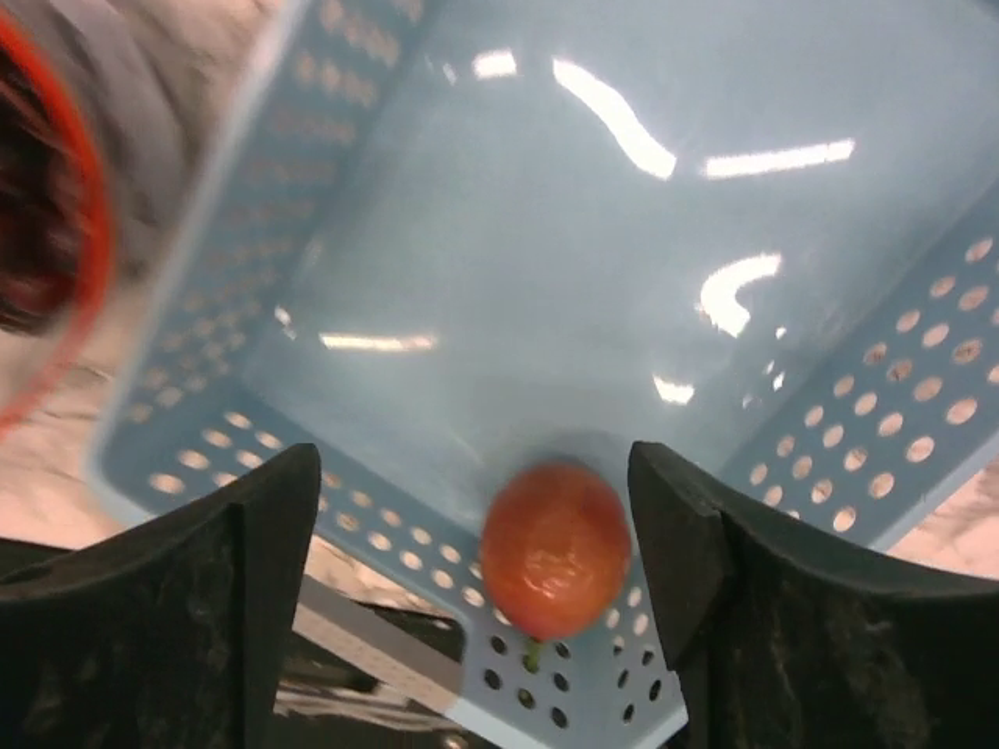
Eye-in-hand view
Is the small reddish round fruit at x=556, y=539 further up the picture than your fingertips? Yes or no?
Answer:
No.
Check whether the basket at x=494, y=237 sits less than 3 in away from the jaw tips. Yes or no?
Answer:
no
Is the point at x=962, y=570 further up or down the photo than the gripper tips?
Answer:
The point at x=962, y=570 is further down in the photo.
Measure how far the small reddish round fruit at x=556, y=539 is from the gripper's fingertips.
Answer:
Looks like 3.6 in.
